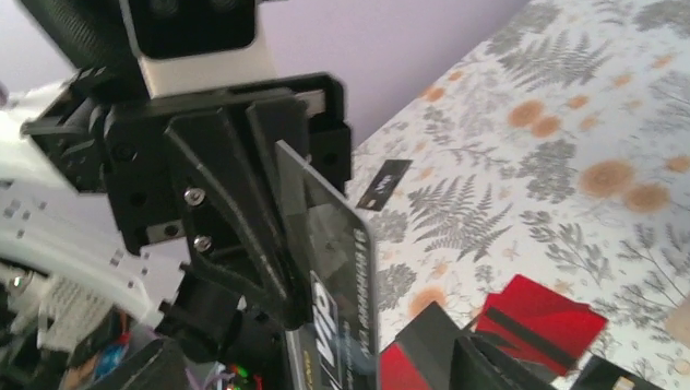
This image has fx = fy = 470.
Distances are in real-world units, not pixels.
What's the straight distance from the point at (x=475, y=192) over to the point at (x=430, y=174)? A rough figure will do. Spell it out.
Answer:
Eight centimetres
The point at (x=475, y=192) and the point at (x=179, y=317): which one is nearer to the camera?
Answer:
The point at (x=179, y=317)
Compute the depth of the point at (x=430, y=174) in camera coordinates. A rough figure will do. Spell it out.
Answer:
Fifty-nine centimetres
